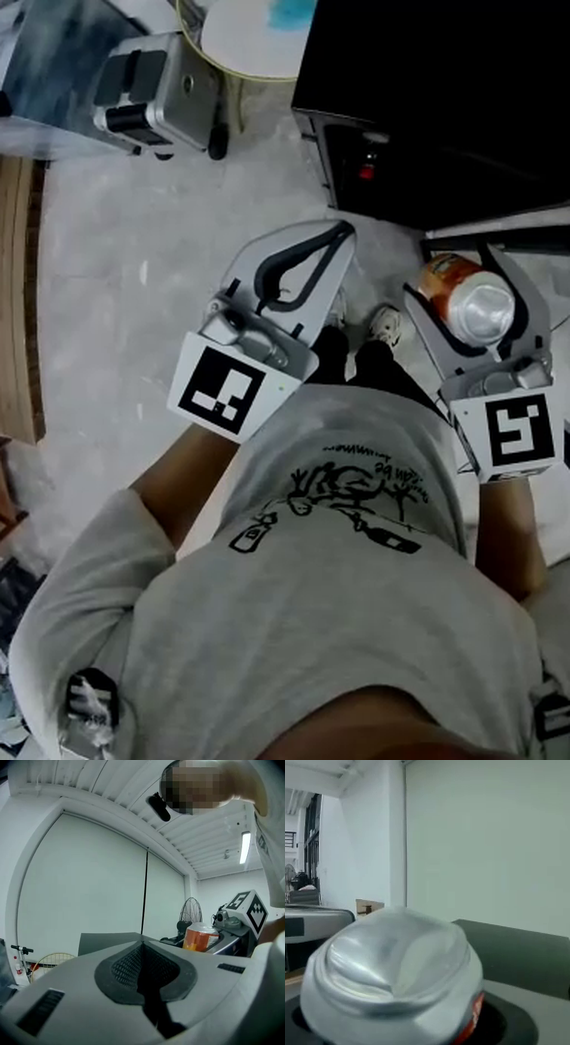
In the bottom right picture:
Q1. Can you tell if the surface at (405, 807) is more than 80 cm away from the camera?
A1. yes

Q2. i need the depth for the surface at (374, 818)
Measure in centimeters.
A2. 135.3

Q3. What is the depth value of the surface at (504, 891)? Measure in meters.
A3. 1.000

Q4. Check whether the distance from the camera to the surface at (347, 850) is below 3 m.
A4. yes

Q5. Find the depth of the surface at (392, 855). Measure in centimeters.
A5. 131.4

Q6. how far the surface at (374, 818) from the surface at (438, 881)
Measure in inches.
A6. 37.4

